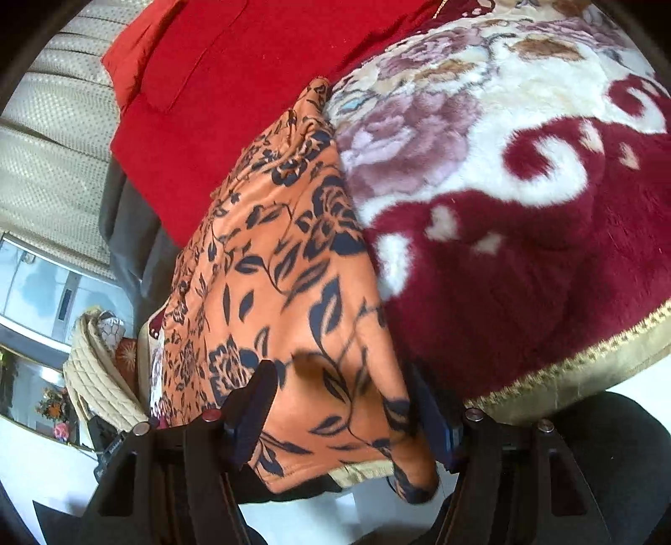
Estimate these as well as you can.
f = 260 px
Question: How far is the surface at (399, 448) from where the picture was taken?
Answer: Around 9.1 cm.

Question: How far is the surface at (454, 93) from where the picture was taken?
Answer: Around 12.1 cm.

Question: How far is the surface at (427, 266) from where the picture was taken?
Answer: Around 11.2 cm.

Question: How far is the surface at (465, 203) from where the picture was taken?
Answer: Around 10.2 cm.

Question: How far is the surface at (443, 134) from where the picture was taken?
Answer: Around 12.0 cm.

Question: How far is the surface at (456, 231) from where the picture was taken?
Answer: Around 10.5 cm.

